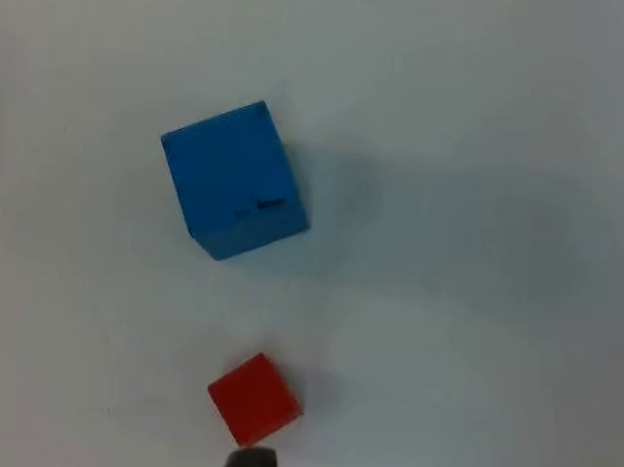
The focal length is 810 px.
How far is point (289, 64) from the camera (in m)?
0.421
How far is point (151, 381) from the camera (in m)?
0.388
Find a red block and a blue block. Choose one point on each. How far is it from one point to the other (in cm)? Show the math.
Red block: pixel (256, 398), depth: about 35.3 cm
Blue block: pixel (236, 180), depth: about 35.3 cm
Gap across the image: about 9.6 cm
Depth gap = 35.3 - 35.3 = 0.0 cm
Straight-line distance = sqrt(gap across the image^2 + depth gap^2) = sqrt(9.6^2 + 0.0^2) = 9.6 cm
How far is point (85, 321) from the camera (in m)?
0.399
